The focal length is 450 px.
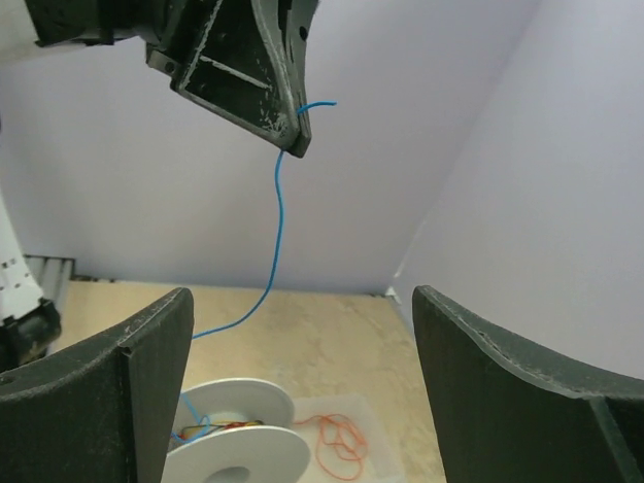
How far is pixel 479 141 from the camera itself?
3.084 ft

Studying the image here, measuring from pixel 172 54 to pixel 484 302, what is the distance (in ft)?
2.55

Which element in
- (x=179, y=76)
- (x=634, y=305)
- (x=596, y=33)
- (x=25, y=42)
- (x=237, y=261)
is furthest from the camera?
(x=237, y=261)

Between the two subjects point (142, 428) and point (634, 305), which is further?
point (634, 305)

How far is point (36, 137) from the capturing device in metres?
0.70

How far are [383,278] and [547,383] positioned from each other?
1.08 metres

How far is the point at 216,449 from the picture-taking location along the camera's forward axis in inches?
17.52

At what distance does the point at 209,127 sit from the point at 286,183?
0.628 ft

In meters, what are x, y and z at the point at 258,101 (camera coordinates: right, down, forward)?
(-0.033, -0.071, 0.227)

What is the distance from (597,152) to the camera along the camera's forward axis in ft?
2.32

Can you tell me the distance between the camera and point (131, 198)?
812 millimetres

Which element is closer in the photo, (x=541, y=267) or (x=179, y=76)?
(x=179, y=76)

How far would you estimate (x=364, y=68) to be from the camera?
0.81 m

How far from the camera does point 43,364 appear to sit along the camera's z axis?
83mm

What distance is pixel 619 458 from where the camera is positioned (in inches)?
2.22

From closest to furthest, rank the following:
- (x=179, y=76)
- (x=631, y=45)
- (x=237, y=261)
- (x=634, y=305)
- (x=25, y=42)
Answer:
(x=179, y=76) < (x=25, y=42) < (x=634, y=305) < (x=631, y=45) < (x=237, y=261)

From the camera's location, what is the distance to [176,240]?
0.89 m

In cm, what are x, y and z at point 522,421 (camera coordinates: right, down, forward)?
(3.3, 3.0, 7.5)

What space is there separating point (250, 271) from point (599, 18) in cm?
78.6

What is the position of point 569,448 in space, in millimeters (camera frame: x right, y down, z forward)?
(34, 29, 62)

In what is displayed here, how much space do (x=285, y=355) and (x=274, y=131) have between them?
2.192ft

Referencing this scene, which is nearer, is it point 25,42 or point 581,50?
point 25,42

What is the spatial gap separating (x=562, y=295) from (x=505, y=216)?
18.7 cm
